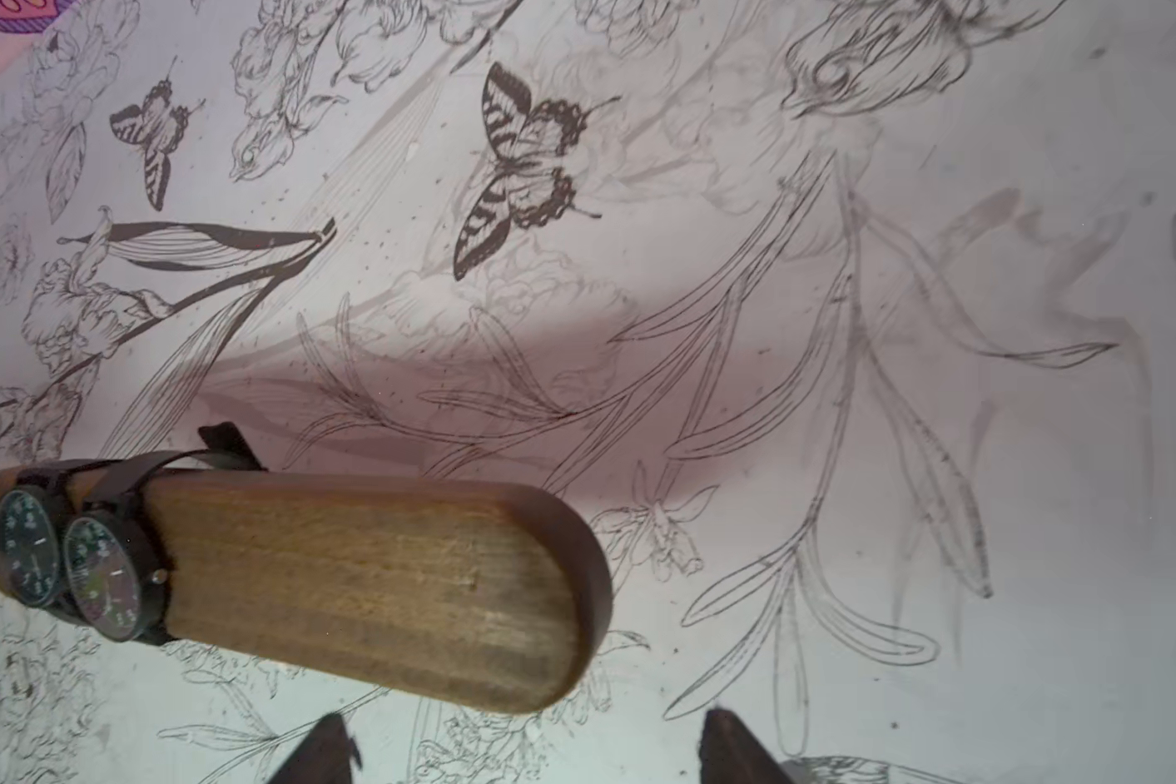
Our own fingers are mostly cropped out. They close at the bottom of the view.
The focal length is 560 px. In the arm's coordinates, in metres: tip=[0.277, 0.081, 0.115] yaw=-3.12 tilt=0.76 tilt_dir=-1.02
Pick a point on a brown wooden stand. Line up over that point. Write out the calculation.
Brown wooden stand: pixel (435, 588)
Spot straight below the gripper: (664, 642)
Error right in the image ≈ -0.036 m
Error up in the image ≈ 0.021 m
Image right, in the arm's axes = (cos(yaw), sin(yaw)) = (cos(-3.12), sin(-3.12)) = (-1.000, -0.022)
Image up, in the arm's axes = (-sin(yaw), cos(yaw)) = (0.022, -1.000)
Move = error right × image right + error up × image up = -0.036 × (-1.000, -0.022) + 0.021 × (0.022, -1.000) = (0.036, -0.020) m
New position = tip + move = (0.277, 0.081) + (0.036, -0.020) = (0.313, 0.061) m
Distance to move = √(0.036² + (-0.020)²) = 0.041 m
Lined up before moving (within 0.02 m)? 0.041 ≥ 0.02, so no
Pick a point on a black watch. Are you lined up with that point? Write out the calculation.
Black watch: pixel (31, 518)
Spot straight below the gripper: (664, 642)
Error right in the image ≈ -0.194 m
Error up in the image ≈ 0.037 m
Image right, in the arm's axes = (cos(yaw), sin(yaw)) = (cos(-3.12), sin(-3.12)) = (-1.000, -0.022)
Image up, in the arm's axes = (-sin(yaw), cos(yaw)) = (0.022, -1.000)
Move = error right × image right + error up × image up = -0.194 × (-1.000, -0.022) + 0.037 × (0.022, -1.000) = (0.195, -0.033) m
New position = tip + move = (0.277, 0.081) + (0.195, -0.033) = (0.472, 0.048) m
Distance to move = √(0.195² + (-0.033)²) = 0.198 m
Lined up (within 0.02 m)? 0.198 ≥ 0.02, so no
